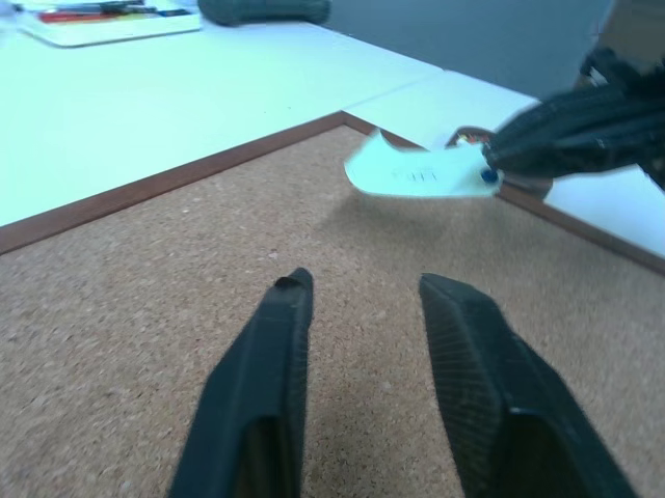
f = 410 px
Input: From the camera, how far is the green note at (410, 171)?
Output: The depth is 19.9 centimetres.
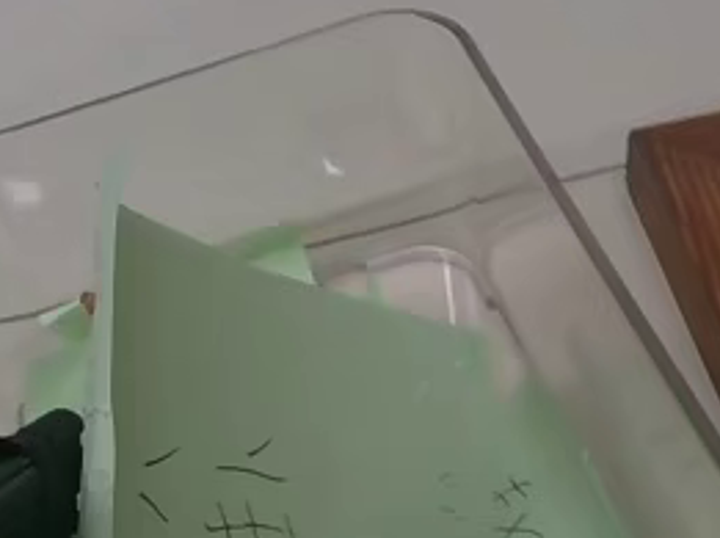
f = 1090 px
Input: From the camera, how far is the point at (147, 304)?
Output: The depth is 10.4 centimetres.
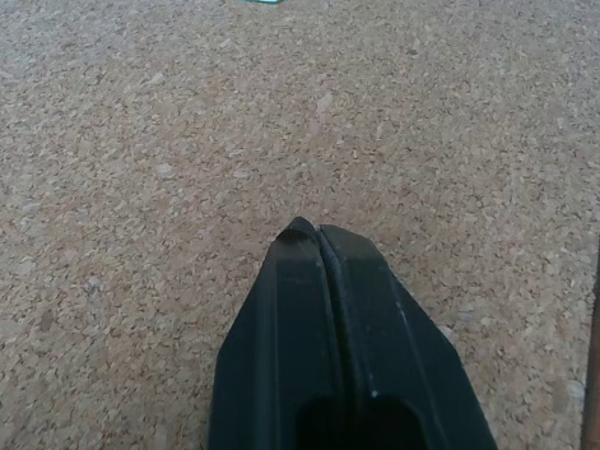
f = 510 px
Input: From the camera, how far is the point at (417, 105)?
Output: The depth is 13.5 centimetres.
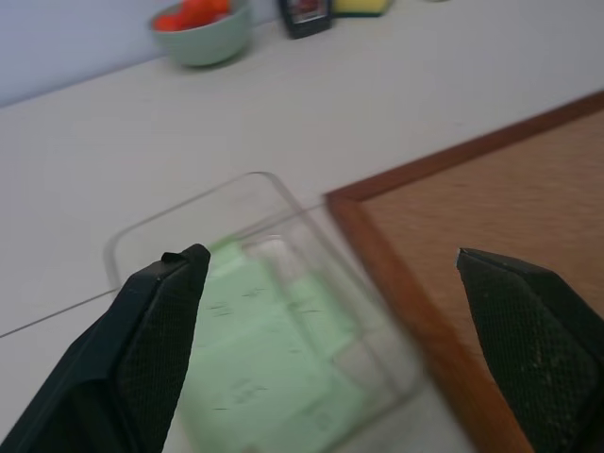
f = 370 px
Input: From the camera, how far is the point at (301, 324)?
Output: The depth is 19.4 centimetres.
